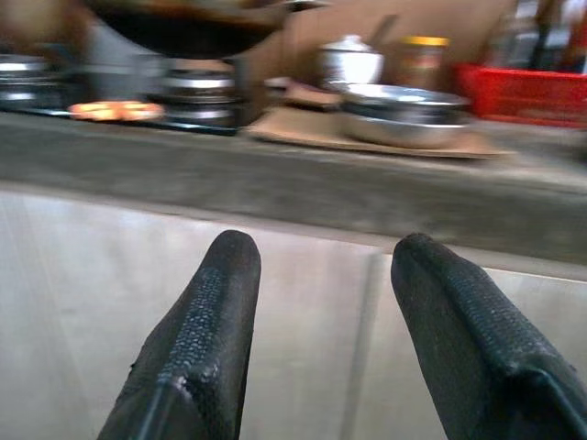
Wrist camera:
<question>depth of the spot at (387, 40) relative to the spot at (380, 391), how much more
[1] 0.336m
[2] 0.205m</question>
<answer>1</answer>
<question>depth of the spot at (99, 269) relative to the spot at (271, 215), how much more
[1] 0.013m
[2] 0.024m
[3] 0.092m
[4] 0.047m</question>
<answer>3</answer>
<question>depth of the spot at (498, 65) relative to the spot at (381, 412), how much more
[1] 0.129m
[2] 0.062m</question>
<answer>1</answer>
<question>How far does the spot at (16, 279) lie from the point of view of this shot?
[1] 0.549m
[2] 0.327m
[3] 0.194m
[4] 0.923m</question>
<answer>1</answer>
